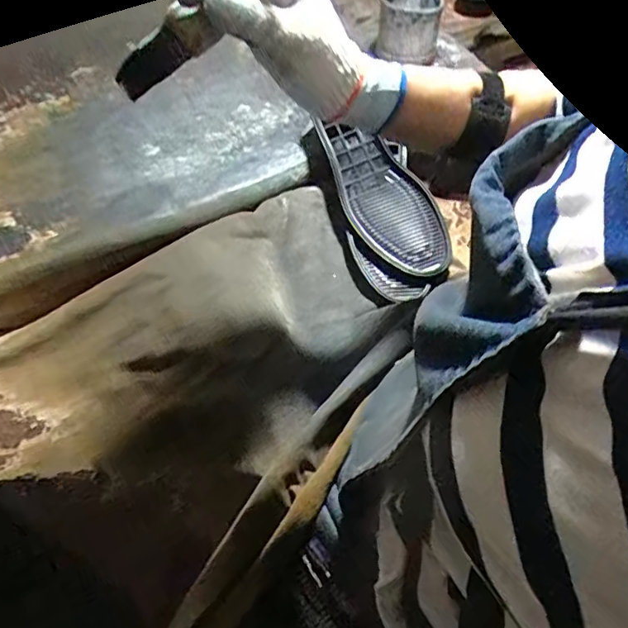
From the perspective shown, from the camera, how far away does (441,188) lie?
0.474 metres

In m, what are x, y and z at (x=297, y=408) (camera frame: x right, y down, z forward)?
(-0.014, 0.084, 0.491)

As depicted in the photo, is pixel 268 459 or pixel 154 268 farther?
pixel 154 268

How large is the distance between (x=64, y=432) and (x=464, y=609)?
460 millimetres

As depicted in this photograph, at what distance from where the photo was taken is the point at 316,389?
513mm

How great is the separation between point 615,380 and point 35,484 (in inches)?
22.93

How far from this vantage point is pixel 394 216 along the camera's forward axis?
661mm

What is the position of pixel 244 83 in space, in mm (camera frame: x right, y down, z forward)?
(-106, -353, 836)

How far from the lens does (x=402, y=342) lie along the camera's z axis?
50.7 centimetres

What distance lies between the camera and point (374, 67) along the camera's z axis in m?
0.435

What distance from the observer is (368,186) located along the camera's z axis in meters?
0.673

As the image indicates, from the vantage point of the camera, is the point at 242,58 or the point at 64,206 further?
the point at 242,58

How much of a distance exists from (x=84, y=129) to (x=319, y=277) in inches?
16.14

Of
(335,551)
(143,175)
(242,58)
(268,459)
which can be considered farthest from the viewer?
(242,58)

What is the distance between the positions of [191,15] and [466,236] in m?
0.589

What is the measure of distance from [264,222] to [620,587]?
0.562 metres

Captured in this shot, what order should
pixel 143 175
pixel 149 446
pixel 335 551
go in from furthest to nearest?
pixel 143 175
pixel 149 446
pixel 335 551

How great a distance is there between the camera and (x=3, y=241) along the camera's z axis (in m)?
0.634

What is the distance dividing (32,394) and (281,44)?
1.488ft

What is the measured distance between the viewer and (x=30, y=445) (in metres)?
0.595

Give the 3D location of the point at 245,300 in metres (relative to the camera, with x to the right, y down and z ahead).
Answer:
(-0.072, -0.014, 0.581)

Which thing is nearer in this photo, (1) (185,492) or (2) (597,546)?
(2) (597,546)

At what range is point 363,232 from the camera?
2.173 feet
